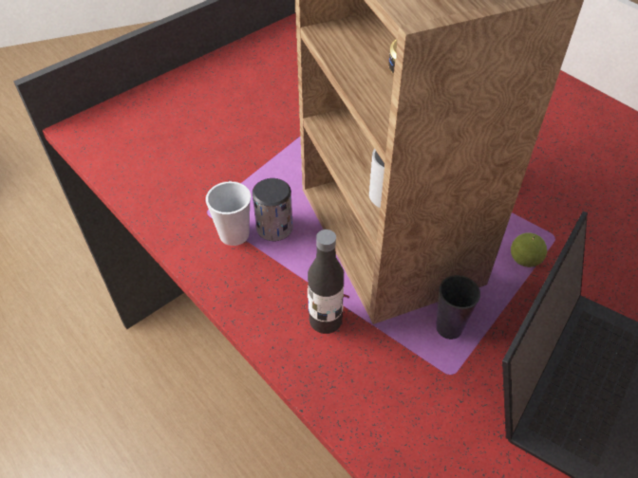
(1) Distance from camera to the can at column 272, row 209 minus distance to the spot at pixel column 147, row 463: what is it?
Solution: -0.664 m
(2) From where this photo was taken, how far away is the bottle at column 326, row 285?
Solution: 1.012 m
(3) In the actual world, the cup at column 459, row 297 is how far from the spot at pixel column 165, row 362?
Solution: 1.247 m
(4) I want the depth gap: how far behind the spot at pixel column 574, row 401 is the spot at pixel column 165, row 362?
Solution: 1.031 m
